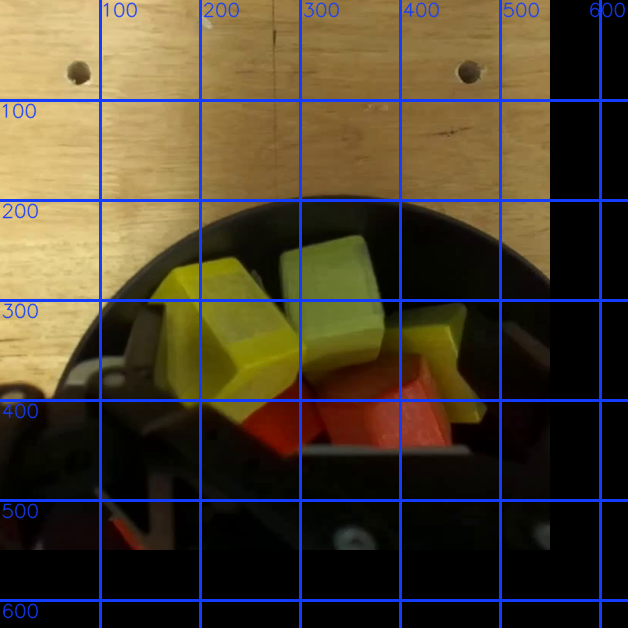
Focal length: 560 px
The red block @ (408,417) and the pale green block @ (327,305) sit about 4.0 centimeters from each other.
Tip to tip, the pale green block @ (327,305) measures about 4.1 centimeters.
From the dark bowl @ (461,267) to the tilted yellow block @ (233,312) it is 7.1 centimeters.
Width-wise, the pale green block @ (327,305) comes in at 2.9 centimeters.
